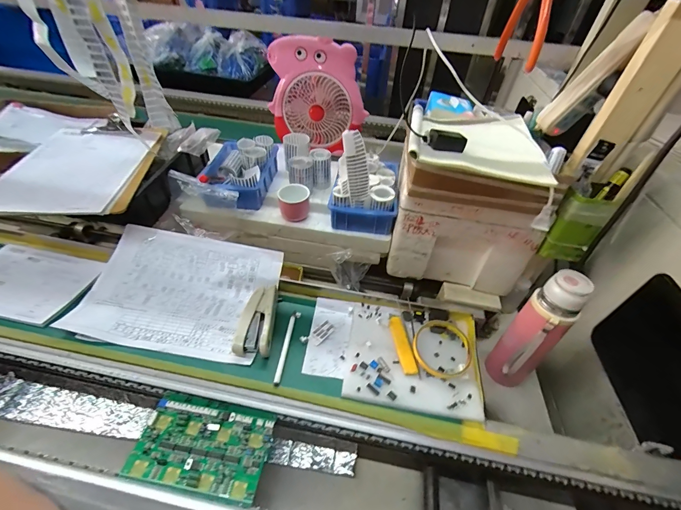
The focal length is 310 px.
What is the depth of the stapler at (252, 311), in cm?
48.3
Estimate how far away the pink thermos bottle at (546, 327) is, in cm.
49.4
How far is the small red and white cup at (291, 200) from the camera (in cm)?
63.6
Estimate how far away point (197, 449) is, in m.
0.38
